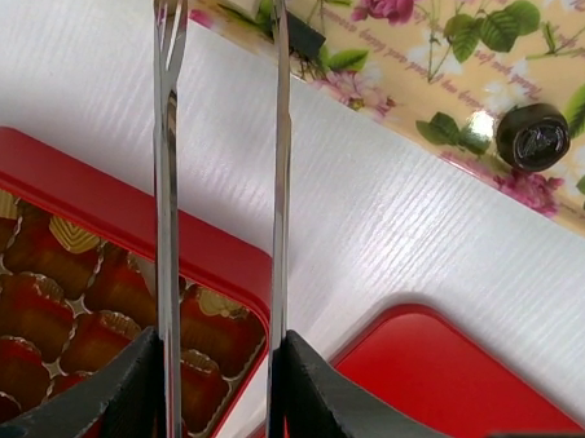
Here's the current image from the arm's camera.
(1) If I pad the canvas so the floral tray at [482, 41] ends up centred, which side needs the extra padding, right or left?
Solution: right
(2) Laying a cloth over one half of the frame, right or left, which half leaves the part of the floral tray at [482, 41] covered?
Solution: right
